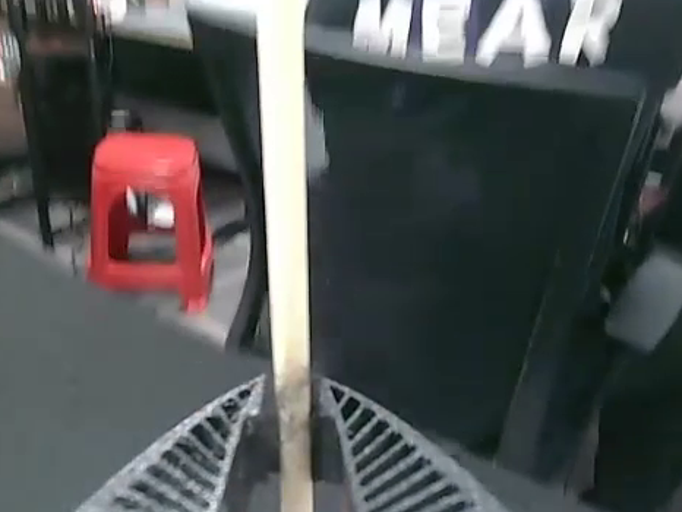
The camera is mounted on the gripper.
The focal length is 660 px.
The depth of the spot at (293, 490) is 5.2 inches.
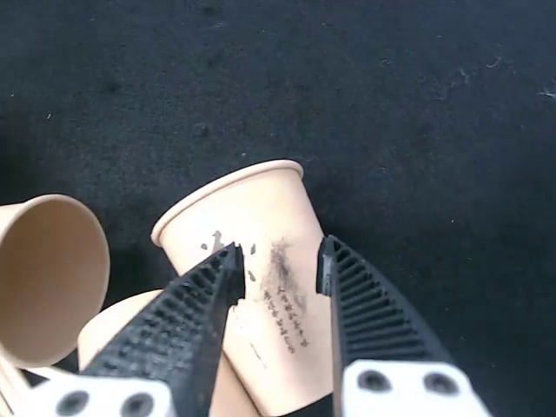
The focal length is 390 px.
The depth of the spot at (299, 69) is 9.5 inches.
